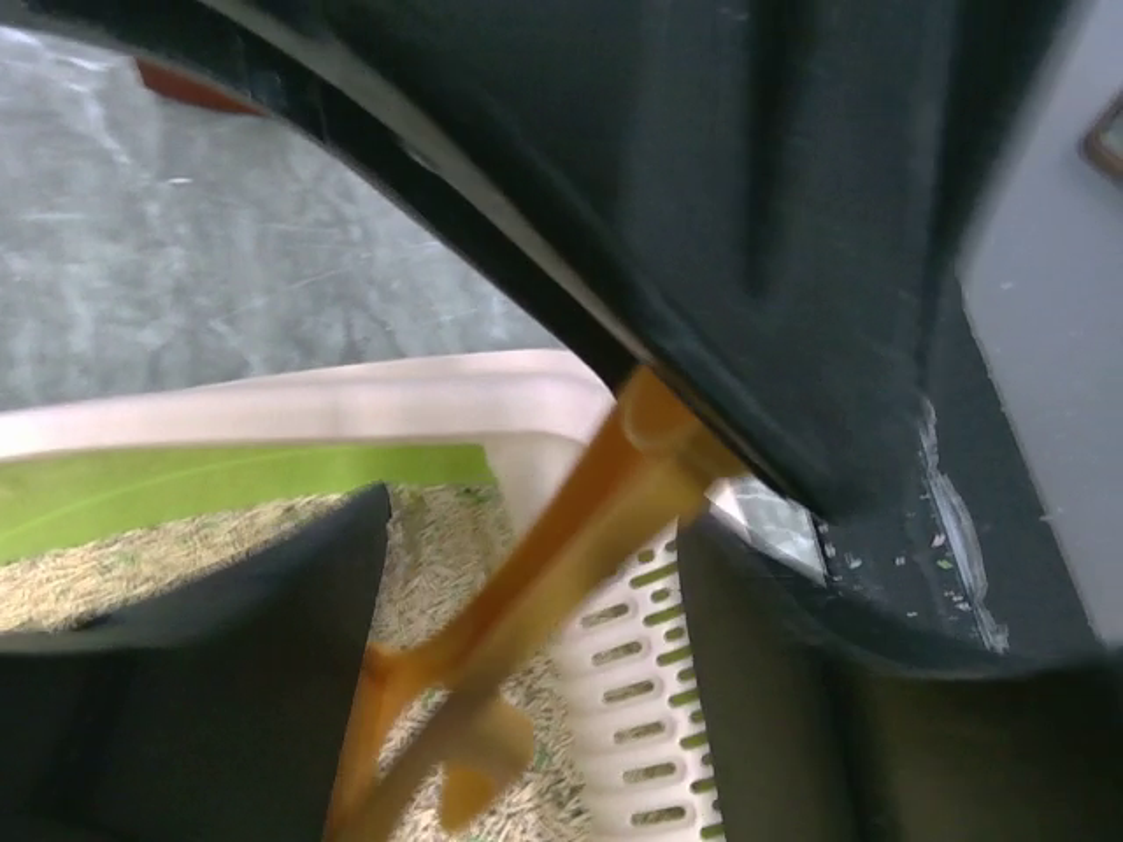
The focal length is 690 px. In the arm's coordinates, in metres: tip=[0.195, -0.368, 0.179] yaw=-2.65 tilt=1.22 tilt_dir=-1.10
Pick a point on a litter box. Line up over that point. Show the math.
Litter box: at (414, 430)
Spot straight below the gripper: (531, 507)
Error right in the picture ~ -0.035 m
Error up in the picture ~ 0.034 m
Picture right, in the arm's axes = (cos(yaw), sin(yaw)) = (cos(-2.65), sin(-2.65)) = (-0.882, -0.472)
Picture up, in the arm's axes = (-sin(yaw), cos(yaw)) = (0.472, -0.882)
Move = error right * picture right + error up * picture up = -0.035 * (-0.882, -0.472) + 0.034 * (0.472, -0.882) = (0.047, -0.013) m
New position = tip + move = (0.195, -0.368) + (0.047, -0.013) = (0.242, -0.381) m
Distance to move = sqrt(0.047**2 + (-0.013)**2) = 0.049 m
Lined up to begin with (within 0.02 m)? 0.049 >= 0.02, so no
